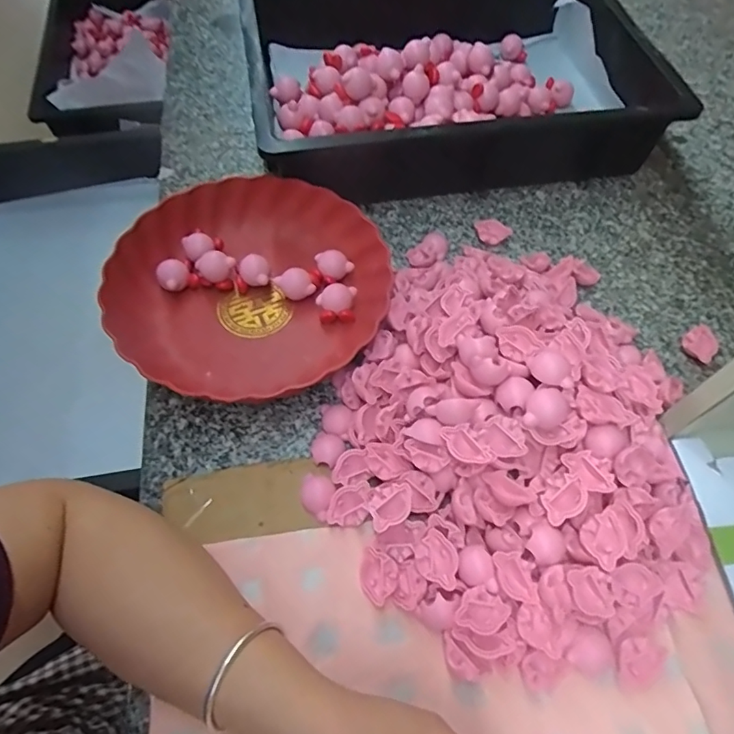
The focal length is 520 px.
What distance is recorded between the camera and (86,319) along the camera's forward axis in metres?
0.860

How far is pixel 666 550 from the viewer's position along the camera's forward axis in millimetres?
354

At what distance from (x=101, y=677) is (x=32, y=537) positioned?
216 millimetres

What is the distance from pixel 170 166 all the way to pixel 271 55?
18.8cm

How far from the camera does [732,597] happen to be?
355 millimetres

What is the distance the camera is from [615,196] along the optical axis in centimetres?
57.6

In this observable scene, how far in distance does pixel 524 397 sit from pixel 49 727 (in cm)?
45.5

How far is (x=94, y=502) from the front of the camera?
329 mm

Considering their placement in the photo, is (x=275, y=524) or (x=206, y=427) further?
(x=206, y=427)

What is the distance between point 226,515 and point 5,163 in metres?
0.677

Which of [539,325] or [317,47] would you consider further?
[317,47]

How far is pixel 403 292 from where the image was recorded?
471 millimetres

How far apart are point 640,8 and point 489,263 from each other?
597mm

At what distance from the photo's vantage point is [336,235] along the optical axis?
0.515m

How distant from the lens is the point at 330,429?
0.415 metres

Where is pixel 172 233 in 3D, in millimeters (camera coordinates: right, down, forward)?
(-179, -123, 479)

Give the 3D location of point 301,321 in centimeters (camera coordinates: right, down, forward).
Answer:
(-6.0, -4.2, 47.9)

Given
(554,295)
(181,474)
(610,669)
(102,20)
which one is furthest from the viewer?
(102,20)

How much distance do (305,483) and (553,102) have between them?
0.536 metres

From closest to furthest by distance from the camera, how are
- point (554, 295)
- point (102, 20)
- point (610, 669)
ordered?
1. point (610, 669)
2. point (554, 295)
3. point (102, 20)

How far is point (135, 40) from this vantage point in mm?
917

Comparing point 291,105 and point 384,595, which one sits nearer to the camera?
point 384,595

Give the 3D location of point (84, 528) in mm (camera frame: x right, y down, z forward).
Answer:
(-172, 98, 315)
